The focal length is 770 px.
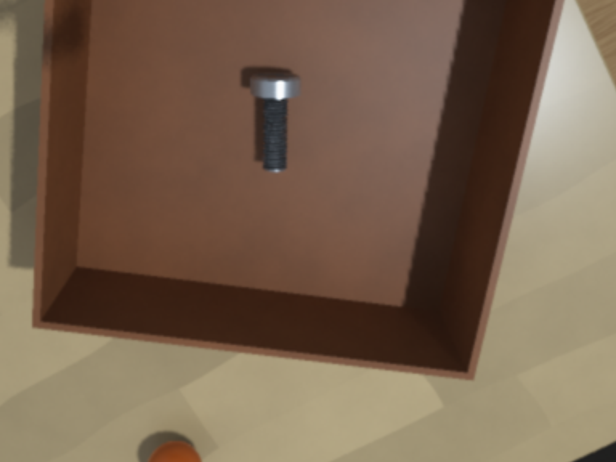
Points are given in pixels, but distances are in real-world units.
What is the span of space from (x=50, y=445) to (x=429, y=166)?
33.8 cm

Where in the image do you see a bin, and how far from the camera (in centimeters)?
(361, 132), 49.0 centimeters

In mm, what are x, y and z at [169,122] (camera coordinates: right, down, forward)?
(-88, -68, 483)

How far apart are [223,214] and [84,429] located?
0.642 feet

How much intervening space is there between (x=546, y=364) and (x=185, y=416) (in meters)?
0.259

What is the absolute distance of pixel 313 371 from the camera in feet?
1.799

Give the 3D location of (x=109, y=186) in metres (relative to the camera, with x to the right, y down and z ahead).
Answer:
(-0.129, -0.029, 0.495)

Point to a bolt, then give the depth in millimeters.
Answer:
[275, 114], 463 millimeters

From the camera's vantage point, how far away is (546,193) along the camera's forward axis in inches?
20.11

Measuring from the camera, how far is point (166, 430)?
1.838 ft

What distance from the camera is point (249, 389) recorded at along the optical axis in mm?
551

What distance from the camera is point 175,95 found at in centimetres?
47.7

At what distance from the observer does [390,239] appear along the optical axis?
1.688 feet

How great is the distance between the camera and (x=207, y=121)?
483 millimetres

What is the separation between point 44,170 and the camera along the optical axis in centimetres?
40.5
